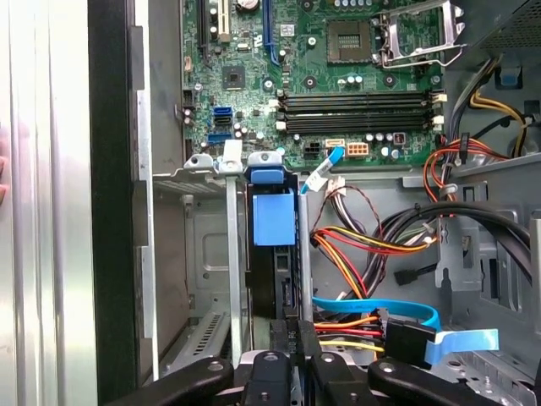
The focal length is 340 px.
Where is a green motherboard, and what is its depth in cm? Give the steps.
Location: (322, 50)
Endpoints: (183, 85), (441, 85)
Size in pixels = 441 - 183 = 258 px
Actual size ~ 24.7 cm
Distance from the camera = focal length * actual size / size in pixels = 340 * 24.7 / 258 = 32.6 cm
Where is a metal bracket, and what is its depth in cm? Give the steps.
Location: (390, 19)
Endpoints: (382, 35), (460, 32)
Size in pixels = sqrt((460 - 382)**2 + (35 - 32)**2) = 78 px
Actual size ~ 6.6 cm
Distance from the camera = focal length * actual size / size in pixels = 340 * 6.6 / 78 = 28.8 cm
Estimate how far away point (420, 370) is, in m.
0.101
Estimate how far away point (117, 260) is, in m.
0.157
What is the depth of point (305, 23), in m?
0.320
